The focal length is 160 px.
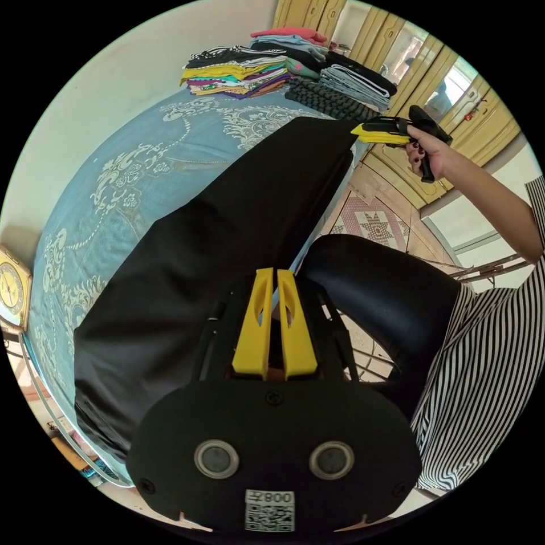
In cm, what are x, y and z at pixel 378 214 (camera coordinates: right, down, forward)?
(127.5, -71.1, 162.1)

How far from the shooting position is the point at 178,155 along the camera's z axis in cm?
46.9

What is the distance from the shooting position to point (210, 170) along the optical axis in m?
0.463

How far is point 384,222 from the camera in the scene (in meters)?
1.621

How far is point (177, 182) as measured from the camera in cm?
43.8

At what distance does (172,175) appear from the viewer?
44.2cm

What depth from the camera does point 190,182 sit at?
443 mm

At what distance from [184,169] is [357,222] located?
1621 mm

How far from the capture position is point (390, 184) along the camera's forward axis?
1.829 meters

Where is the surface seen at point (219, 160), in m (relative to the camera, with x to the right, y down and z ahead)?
(-0.192, -0.403, 0.478)

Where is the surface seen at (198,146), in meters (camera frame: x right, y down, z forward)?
(-0.301, -0.511, 0.489)

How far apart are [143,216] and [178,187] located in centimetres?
14.7

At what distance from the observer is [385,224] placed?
5.293ft

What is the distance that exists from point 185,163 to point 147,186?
16.1 cm

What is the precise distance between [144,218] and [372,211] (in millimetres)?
2078

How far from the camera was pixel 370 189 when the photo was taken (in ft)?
5.501
